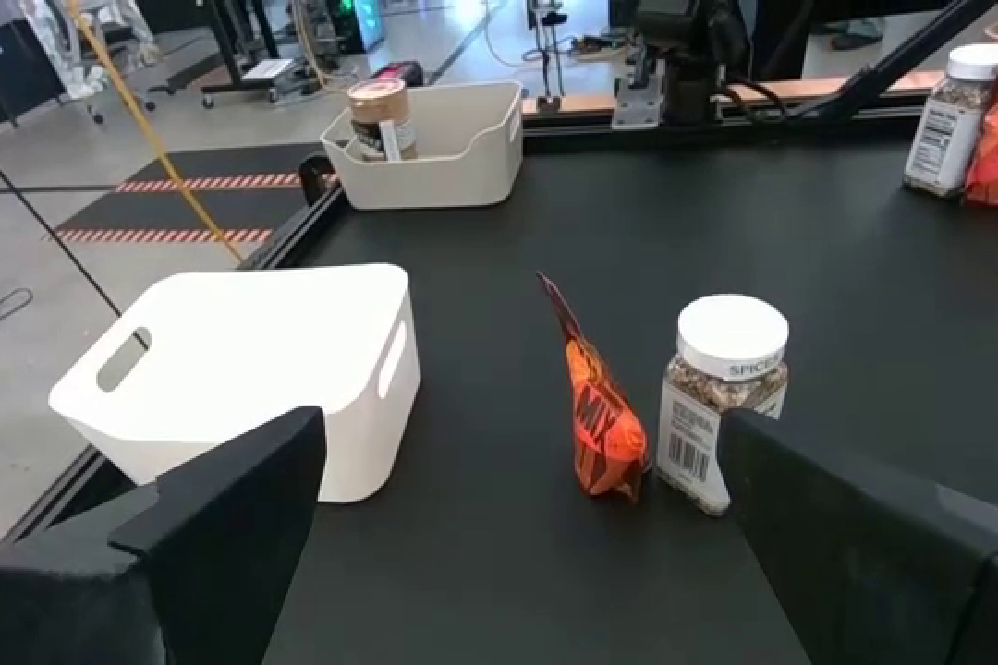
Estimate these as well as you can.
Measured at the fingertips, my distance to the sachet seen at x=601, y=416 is 20.1 centimetres.
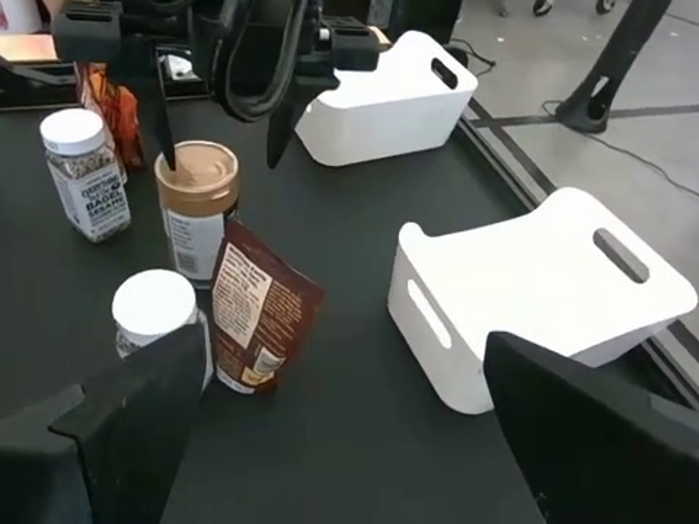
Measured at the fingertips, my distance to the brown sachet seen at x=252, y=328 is 20.3 centimetres.
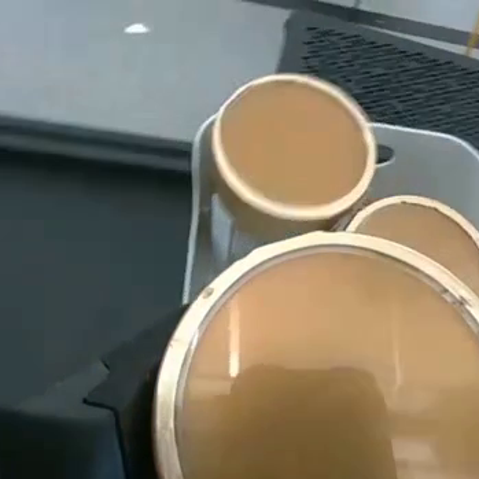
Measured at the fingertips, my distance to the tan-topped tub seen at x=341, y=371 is 3.1 centimetres.
